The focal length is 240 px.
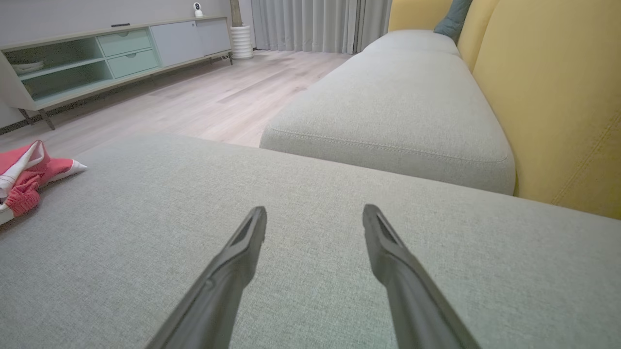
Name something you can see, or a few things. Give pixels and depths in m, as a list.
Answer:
- yellow backrest (558, 96): 0.390 m

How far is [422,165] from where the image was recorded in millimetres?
464

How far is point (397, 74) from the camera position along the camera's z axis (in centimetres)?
78.7

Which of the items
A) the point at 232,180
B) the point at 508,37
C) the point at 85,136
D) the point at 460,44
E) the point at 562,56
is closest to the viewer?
the point at 232,180

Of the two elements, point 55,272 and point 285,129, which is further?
point 285,129

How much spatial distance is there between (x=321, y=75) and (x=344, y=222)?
95.04 inches

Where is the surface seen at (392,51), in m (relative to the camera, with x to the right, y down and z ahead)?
(0.423, -0.738, 1.213)

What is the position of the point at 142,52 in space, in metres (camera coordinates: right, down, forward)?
(-1.384, -1.174, 1.912)

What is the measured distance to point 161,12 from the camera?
2.301m

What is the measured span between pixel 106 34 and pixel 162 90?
531mm

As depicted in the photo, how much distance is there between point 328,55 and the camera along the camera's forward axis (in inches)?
126.11

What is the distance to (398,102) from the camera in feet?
1.908

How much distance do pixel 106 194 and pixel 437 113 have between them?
24.93 inches

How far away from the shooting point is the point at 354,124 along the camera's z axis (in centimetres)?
52.6

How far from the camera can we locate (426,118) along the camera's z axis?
0.518m

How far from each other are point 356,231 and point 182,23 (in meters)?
2.798

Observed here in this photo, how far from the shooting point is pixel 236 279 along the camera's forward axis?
7.5 cm

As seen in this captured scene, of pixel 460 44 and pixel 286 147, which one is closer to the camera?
pixel 286 147
